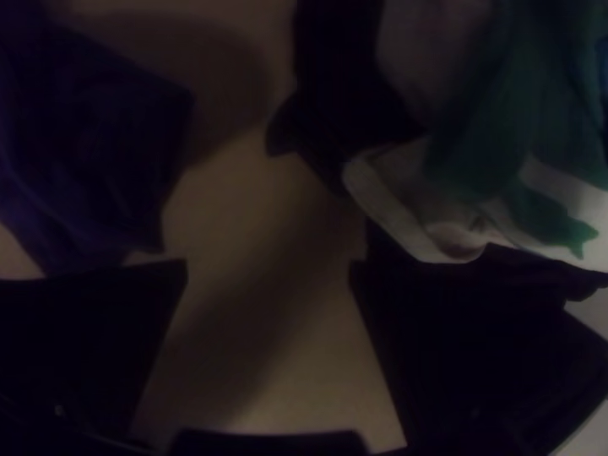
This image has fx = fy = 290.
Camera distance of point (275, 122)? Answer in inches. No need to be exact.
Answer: approx. 7 in
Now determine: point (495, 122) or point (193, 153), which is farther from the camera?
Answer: point (193, 153)
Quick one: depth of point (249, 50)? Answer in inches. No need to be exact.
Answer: approx. 7 in
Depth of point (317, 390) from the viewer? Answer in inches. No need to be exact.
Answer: approx. 8 in
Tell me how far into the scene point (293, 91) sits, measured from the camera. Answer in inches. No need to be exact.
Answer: approx. 7 in
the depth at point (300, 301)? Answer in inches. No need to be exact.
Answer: approx. 8 in
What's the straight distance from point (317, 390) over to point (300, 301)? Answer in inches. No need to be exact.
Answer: approx. 3 in
